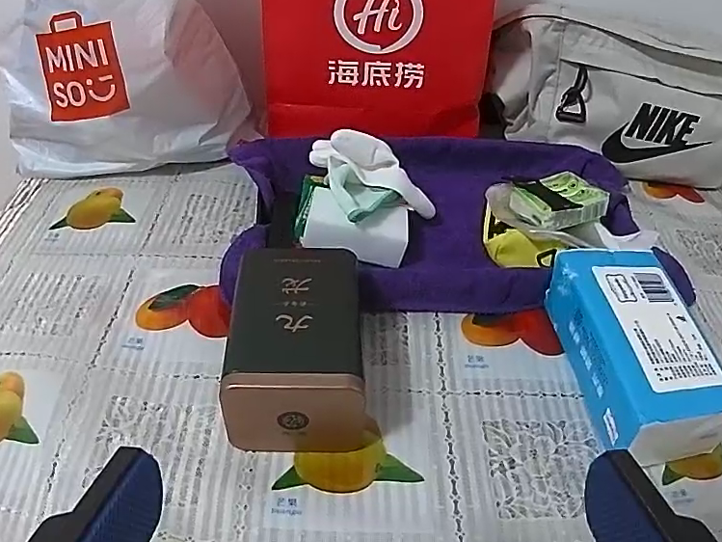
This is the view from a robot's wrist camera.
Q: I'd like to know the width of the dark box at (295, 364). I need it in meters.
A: 0.077 meters or so.
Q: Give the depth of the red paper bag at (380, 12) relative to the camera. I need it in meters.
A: Roughly 0.522 meters from the viewpoint.
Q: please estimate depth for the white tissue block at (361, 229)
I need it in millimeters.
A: It's about 455 millimeters away.
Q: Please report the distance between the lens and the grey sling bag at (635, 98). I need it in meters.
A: The depth is 0.568 meters.
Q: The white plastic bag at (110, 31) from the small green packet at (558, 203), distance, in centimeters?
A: It's about 40.7 centimeters.
